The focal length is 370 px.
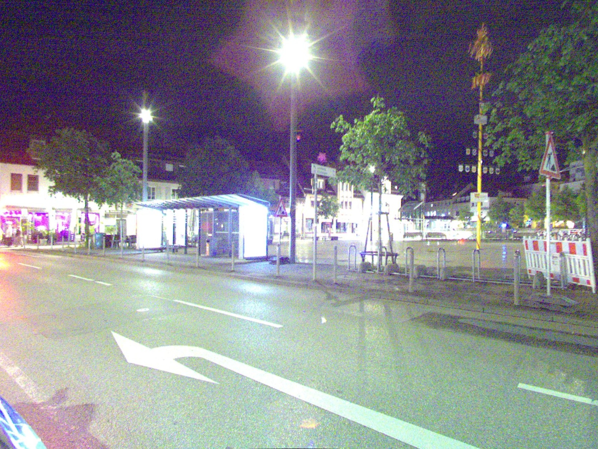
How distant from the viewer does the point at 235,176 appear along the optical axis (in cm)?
3194

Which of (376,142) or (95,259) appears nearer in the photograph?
(376,142)

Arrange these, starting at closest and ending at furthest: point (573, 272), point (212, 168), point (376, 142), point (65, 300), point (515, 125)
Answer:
1. point (65, 300)
2. point (573, 272)
3. point (515, 125)
4. point (376, 142)
5. point (212, 168)

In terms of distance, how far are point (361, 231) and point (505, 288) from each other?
5292cm

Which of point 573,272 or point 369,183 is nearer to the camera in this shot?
point 573,272

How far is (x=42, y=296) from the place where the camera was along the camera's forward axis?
311 inches

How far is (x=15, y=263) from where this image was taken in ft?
51.6

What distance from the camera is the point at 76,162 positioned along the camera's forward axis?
24.8 m

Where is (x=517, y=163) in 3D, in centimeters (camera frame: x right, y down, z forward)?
(575, -157, 982)

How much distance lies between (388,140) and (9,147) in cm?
3605

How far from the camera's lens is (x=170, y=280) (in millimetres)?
10541

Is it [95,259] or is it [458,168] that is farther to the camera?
[458,168]

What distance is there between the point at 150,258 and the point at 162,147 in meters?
30.8

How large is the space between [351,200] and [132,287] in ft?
168

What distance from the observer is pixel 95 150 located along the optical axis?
27.2 meters

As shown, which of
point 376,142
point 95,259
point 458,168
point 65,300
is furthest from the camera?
point 458,168

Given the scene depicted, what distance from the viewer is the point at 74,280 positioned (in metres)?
10.4

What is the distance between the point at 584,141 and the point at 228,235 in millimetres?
14254

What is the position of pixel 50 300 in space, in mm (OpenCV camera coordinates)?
(-5003, 1485, 7513)

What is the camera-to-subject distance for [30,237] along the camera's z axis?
110ft

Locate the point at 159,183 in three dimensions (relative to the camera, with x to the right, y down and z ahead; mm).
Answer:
(-15207, -4333, 40680)

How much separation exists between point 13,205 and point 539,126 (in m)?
39.0

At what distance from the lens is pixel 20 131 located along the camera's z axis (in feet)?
116
